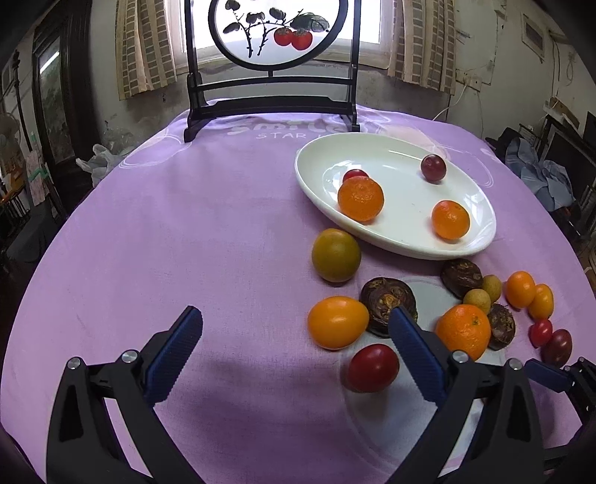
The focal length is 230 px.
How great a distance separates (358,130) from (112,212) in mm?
444

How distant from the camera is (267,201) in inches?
9.80

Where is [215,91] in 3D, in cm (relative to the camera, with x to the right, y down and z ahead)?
(-38.5, -75.0, 88.9)

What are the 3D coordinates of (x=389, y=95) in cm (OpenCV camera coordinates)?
(46.4, -72.8, 87.2)

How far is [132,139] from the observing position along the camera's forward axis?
39.64 inches

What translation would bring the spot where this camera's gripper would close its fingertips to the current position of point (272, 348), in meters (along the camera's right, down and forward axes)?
(-0.015, 0.035, 0.013)

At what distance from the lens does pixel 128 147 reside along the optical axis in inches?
38.65

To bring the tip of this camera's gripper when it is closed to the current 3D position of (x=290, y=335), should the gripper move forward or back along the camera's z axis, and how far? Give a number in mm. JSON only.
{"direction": "forward", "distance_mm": 20}

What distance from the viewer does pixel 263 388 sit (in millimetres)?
124

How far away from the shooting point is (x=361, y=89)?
2.873ft

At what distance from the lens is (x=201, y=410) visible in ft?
0.360

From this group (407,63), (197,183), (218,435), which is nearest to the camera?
(218,435)

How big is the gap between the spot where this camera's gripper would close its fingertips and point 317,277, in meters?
0.056

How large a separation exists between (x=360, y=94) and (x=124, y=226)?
1103 mm

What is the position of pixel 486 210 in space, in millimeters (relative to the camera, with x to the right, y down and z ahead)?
(239, -44, 208)

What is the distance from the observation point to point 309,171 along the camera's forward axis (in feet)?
0.851

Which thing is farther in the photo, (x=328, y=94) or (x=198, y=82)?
(x=328, y=94)

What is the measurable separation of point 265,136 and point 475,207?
34.9cm

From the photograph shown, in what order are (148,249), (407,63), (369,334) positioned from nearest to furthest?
(369,334)
(148,249)
(407,63)

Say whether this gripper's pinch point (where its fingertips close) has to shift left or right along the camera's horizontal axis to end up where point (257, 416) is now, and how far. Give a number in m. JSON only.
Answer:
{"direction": "left", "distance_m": 0.023}

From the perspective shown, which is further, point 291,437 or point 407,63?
point 407,63

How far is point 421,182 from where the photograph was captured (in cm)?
27.7

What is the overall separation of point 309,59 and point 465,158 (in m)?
0.370

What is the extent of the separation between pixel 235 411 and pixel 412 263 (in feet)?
0.612

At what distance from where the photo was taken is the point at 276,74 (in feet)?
2.767

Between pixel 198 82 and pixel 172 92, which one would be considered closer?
pixel 198 82

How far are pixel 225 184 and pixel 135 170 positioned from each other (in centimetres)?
19.2
